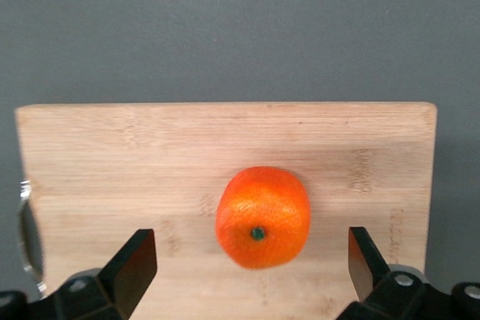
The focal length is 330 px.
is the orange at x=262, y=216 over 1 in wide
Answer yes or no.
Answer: Yes
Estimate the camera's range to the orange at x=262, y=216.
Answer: 0.213 m
